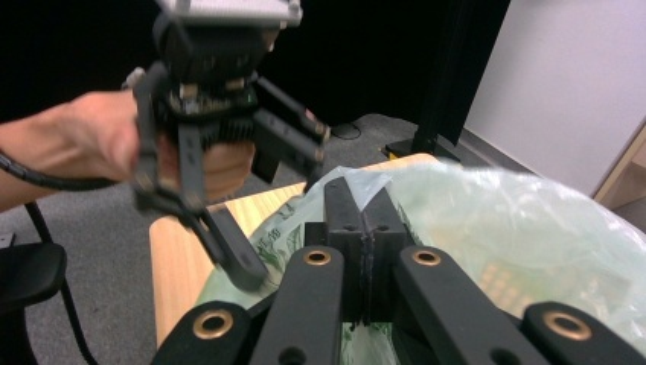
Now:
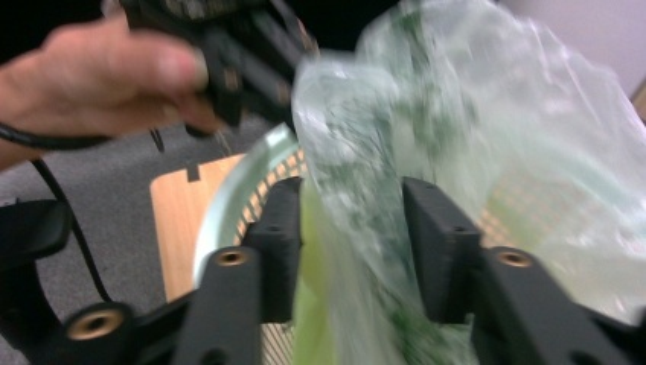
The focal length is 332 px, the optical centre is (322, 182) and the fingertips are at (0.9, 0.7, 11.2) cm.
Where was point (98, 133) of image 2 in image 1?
[103, 176]
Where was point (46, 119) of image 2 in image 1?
[58, 162]
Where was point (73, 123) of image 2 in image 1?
[82, 167]
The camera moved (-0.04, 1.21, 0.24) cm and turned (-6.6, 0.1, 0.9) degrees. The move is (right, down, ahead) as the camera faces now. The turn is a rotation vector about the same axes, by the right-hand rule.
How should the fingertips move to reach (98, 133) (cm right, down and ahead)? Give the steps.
Match in image 1: (103, 176)
Lens distortion: small, but the point shifts too little to triangulate reliably
Estimated depth ≈ 22.3 cm
Right of the camera ≈ -15.2 cm
Down from the camera ≈ -3.3 cm
Offset = (right, down, depth) - fingertips = (-15.2, -3.3, 22.3) - (0.9, 0.7, 11.2) = (-16.1, -4.0, 11.1) cm
Between the fingers? no
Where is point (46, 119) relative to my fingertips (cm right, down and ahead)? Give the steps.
Match in image 1: (58, 162)
Lens distortion: small
Without the rotation = (58, 162) rotated by (6.6, -0.1, -0.9) degrees = (53, 127)
Parallax in y = 127 - 119 = 8 px, too small to triangulate
Estimated depth ≈ 21.5 cm
Right of the camera ≈ -18.1 cm
Down from the camera ≈ -4.1 cm
Offset = (right, down, depth) - fingertips = (-18.1, -4.1, 21.5) - (0.9, 0.7, 11.2) = (-19.0, -4.8, 10.3) cm
Between the fingers? no
